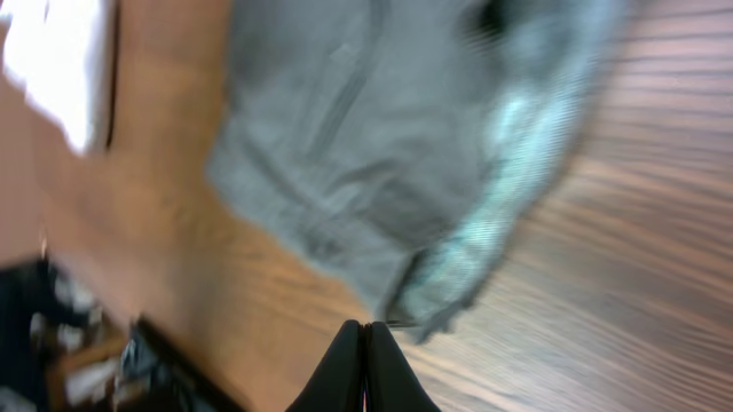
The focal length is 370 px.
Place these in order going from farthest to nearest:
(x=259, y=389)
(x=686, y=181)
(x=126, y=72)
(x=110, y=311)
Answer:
(x=110, y=311) > (x=126, y=72) > (x=259, y=389) > (x=686, y=181)

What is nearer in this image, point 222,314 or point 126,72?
point 222,314

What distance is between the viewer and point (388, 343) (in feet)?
0.25

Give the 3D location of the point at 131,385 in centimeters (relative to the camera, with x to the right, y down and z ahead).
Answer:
(-27.3, 21.3, 43.3)

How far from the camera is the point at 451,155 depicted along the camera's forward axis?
0.25 meters

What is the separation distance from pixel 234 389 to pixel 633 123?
0.46m

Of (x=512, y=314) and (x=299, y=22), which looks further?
(x=299, y=22)

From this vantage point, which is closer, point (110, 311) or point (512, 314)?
point (512, 314)

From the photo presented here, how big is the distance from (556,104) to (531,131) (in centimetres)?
1.9

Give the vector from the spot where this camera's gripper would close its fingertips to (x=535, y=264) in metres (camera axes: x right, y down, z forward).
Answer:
(0.105, 0.002, 0.131)

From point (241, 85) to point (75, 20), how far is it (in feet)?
0.92

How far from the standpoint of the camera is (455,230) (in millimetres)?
252

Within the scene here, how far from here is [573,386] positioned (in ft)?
0.73

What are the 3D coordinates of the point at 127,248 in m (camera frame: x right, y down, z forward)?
(-0.345, 0.065, 0.540)

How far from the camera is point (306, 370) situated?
358mm

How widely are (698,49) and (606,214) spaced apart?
3.40 inches

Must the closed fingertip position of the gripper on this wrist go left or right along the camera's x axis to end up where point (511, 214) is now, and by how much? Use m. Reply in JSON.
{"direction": "right", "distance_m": 0.092}

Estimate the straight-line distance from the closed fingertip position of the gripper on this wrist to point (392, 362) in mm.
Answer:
27

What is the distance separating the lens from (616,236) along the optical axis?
200 millimetres

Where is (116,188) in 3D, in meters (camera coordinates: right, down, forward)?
(-0.356, -0.023, 0.532)

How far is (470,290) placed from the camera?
25.2 cm

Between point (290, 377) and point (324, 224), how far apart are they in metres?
0.17

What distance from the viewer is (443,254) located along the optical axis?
0.26m

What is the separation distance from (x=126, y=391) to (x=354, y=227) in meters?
0.35

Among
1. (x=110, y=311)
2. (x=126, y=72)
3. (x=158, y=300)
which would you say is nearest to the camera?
(x=126, y=72)

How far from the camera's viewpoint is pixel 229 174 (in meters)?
0.38

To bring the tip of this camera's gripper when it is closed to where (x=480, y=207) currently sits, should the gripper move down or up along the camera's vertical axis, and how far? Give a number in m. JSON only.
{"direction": "up", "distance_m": 0.033}
